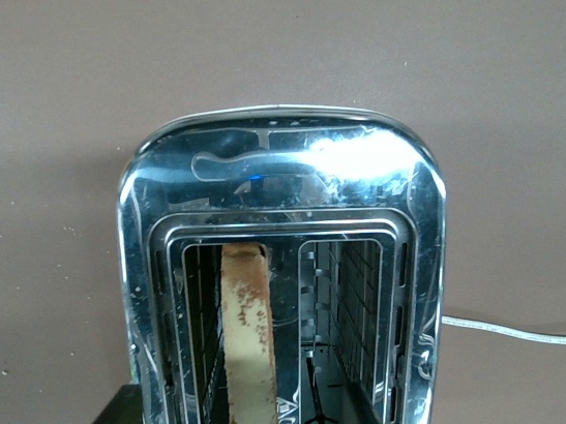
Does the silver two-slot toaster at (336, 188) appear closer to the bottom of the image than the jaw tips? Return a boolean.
False
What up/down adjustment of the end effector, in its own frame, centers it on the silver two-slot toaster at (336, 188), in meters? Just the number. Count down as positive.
-0.084
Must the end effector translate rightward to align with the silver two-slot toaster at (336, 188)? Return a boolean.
True
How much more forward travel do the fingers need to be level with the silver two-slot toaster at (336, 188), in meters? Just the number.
0.013
